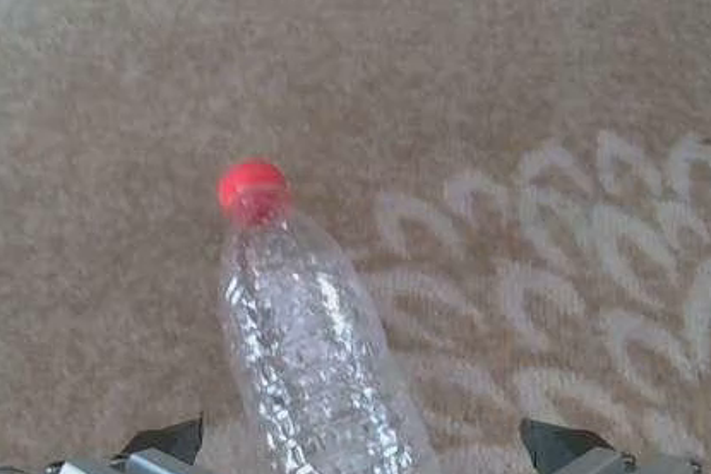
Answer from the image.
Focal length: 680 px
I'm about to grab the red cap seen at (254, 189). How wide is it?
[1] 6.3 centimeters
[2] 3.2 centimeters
[2]

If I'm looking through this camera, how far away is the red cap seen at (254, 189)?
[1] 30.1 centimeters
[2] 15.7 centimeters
[1]

